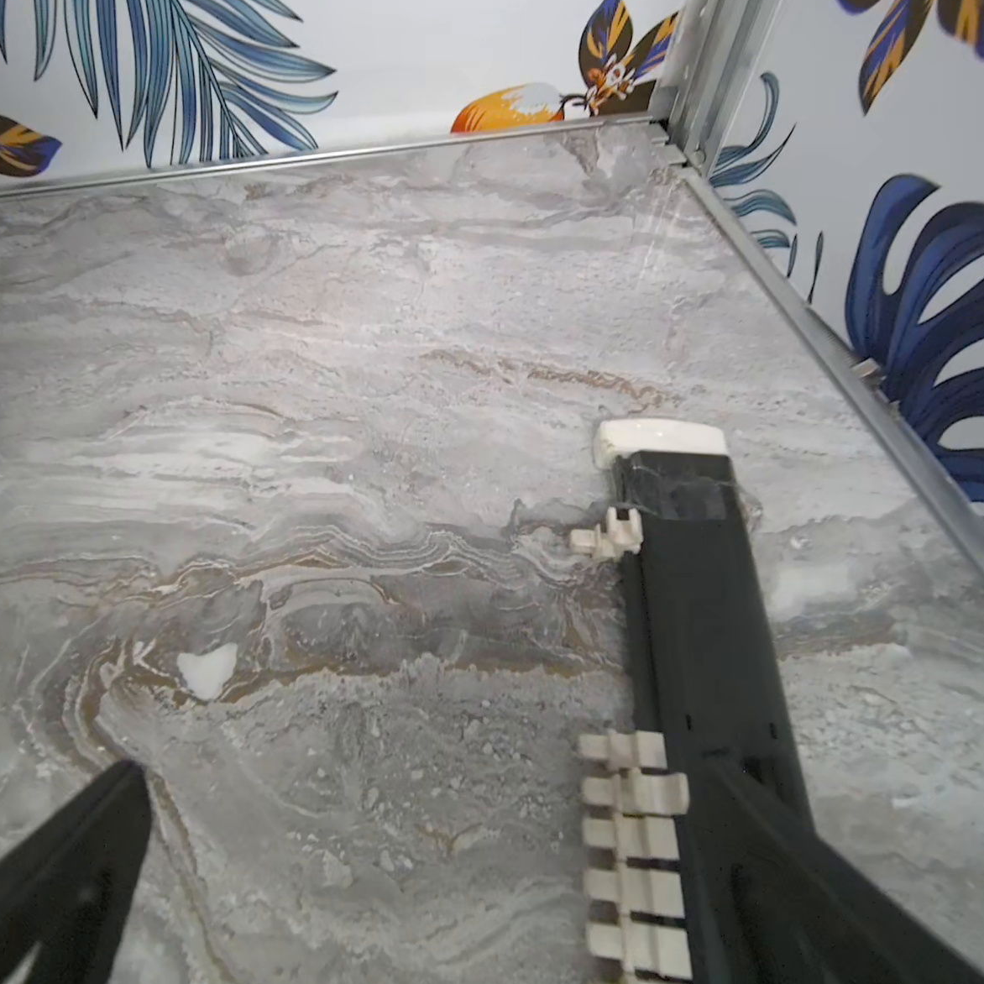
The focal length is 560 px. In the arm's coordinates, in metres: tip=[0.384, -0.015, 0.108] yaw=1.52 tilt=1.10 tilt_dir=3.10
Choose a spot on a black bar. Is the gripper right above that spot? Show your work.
Black bar: at (685, 591)
Where the gripper would land: (430, 853)
Offset right in the image: about 0.088 m
Offset up in the image: about 0.073 m
Image right, in the arm's axes = (cos(yaw), sin(yaw)) = (cos(1.52), sin(1.52)) = (0.051, 0.999)
Image up, in the arm's axes = (-sin(yaw), cos(yaw)) = (-0.999, 0.051)
Move = offset right * image right + offset up * image up = 0.088 * (0.051, 0.999) + 0.073 * (-0.999, 0.051) = (-0.068, 0.092) m
Goal = tip + move = (0.384, -0.015) + (-0.068, 0.092) = (0.316, 0.077) m
Distance to move = sqrt((-0.068)^2 + 0.092^2) = 0.114 m
Lined up (within 0.02 m)? 0.114 >= 0.02, so no
